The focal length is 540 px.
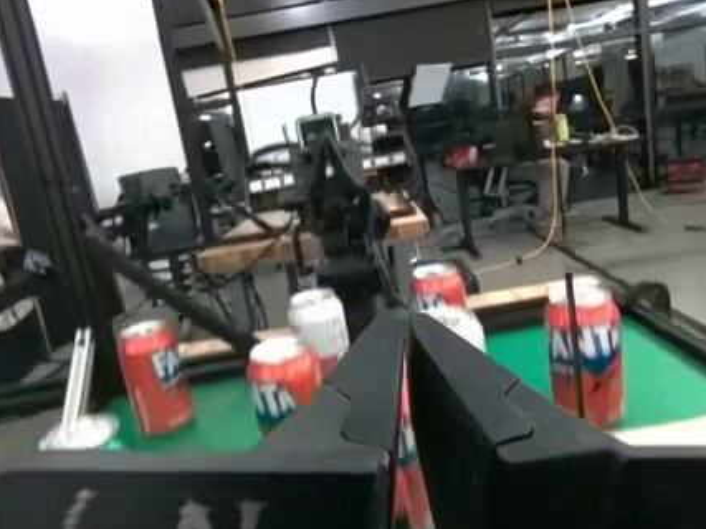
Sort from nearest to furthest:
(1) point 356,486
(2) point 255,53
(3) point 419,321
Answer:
(1) point 356,486 < (3) point 419,321 < (2) point 255,53

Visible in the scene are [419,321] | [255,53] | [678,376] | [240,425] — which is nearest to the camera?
[419,321]

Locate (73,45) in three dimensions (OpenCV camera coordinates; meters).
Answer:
(-1.075, -0.843, 2.046)

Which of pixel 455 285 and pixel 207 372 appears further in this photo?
pixel 207 372

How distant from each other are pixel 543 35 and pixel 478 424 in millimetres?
3689

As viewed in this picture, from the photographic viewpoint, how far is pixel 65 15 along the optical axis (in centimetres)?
202.3

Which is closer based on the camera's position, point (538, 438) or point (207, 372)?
point (538, 438)

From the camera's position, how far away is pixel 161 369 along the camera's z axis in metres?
0.525

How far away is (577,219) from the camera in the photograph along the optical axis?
11.189 ft

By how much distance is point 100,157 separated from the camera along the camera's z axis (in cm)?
213.1

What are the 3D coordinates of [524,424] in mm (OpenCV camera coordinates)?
(20, 19, 63)

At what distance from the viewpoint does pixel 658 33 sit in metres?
3.424

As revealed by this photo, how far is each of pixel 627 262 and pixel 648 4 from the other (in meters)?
1.944

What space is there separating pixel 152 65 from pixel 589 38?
2.697m

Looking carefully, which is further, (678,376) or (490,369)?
(678,376)

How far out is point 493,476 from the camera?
57 millimetres

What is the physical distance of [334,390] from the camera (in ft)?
0.236

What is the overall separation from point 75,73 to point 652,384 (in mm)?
2255

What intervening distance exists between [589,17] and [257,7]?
6.823 feet

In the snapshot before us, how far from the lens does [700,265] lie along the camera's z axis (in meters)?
2.399

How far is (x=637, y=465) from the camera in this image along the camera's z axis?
0.116 feet

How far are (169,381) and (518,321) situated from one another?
0.369 metres

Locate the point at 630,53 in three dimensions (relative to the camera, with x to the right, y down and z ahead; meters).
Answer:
(1.810, -1.373, 3.417)
